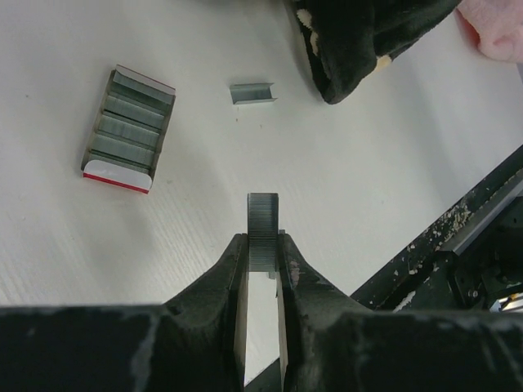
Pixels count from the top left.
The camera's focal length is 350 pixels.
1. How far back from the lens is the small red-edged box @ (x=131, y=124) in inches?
about 8.6 inches
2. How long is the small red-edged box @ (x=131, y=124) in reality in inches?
about 2.8 inches
